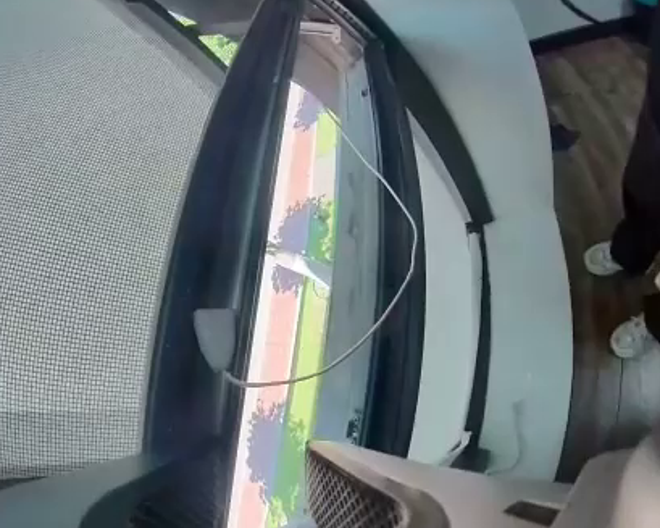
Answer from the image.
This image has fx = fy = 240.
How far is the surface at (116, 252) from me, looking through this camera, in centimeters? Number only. 25.9
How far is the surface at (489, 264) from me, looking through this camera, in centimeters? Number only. 96.2
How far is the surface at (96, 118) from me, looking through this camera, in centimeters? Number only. 23.9
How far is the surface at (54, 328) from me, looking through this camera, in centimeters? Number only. 16.5
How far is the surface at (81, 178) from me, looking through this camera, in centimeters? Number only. 22.0
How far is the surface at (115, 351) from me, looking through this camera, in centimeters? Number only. 23.2
